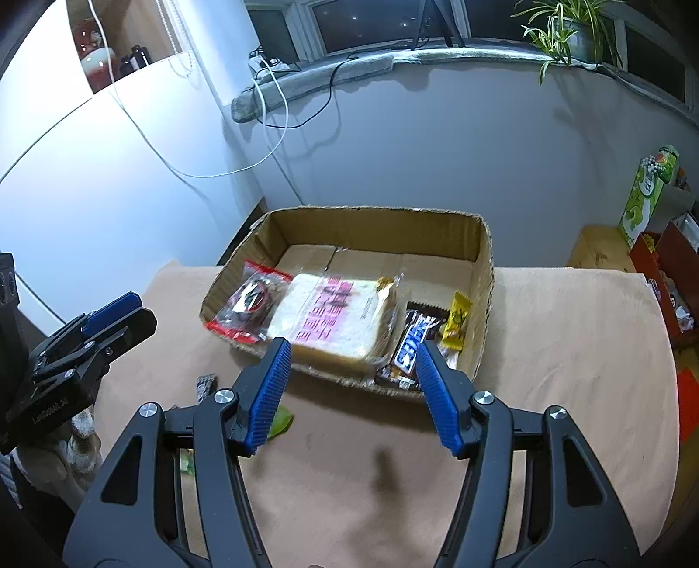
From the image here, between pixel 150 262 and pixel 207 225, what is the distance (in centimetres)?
19.0

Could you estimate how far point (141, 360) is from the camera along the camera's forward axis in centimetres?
30.7

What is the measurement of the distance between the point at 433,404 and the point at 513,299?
0.664 ft

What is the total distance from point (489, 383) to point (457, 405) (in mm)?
157

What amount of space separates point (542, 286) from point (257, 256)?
33.4cm

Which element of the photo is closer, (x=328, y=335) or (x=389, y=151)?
(x=328, y=335)

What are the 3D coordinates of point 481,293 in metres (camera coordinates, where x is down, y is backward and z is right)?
(0.015, -0.208, 0.109)

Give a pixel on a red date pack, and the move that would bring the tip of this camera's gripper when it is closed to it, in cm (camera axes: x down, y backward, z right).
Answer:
(247, 308), offset (-0.7, -10.2, -9.6)

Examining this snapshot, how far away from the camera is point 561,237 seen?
60.7cm

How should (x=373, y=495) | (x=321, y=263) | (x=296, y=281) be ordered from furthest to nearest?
(x=321, y=263)
(x=296, y=281)
(x=373, y=495)

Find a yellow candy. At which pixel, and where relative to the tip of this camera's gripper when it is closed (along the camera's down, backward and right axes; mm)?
(457, 321), offset (2, -84, 88)

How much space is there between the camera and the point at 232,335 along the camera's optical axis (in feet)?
0.74

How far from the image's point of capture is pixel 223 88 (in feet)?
1.78

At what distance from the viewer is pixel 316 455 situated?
0.19 meters

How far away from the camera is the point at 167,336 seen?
12.82 inches

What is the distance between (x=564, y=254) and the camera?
0.64 m

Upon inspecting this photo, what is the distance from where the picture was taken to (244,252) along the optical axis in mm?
303

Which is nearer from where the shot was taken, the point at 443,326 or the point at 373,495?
the point at 373,495

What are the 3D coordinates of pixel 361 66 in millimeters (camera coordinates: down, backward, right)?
(-434, -435, 20)

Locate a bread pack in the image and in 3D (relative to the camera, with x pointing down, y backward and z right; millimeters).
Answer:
(339, 319), at (36, -224, -10)
